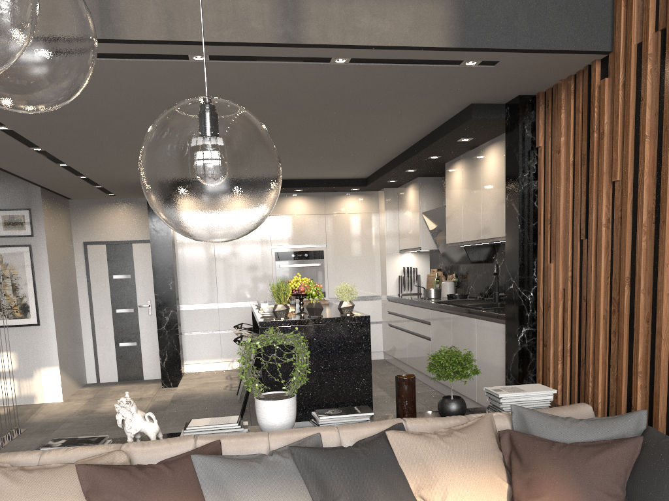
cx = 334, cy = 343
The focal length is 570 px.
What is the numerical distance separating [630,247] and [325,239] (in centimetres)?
500

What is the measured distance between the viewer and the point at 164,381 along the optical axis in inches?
284

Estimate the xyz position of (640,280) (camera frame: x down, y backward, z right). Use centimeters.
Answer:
(-33, -294, 157)

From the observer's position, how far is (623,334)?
3105 millimetres

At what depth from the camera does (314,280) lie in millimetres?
7698

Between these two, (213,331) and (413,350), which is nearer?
(413,350)

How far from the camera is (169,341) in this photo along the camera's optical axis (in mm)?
7161

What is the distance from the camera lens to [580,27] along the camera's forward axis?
303 cm

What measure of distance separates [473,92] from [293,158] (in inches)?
94.5

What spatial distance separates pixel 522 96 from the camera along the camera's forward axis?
12.6 feet

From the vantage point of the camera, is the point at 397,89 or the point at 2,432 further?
the point at 2,432

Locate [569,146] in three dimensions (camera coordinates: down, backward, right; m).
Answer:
(-1.21, -3.51, 1.44)

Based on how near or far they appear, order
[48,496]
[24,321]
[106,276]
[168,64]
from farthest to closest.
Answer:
[106,276] > [24,321] > [168,64] > [48,496]

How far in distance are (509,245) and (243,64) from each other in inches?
85.4

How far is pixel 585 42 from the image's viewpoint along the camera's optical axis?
3.05 m

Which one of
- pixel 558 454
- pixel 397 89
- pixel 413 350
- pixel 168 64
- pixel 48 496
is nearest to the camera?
pixel 48 496

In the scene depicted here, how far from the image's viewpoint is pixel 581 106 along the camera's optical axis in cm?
339

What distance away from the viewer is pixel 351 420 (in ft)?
9.72

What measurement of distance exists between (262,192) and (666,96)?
259cm

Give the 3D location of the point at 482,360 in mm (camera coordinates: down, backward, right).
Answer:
(140, -4721, 1222)

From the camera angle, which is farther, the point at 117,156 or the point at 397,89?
the point at 117,156

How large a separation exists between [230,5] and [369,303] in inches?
211

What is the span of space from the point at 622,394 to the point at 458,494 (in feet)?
4.52
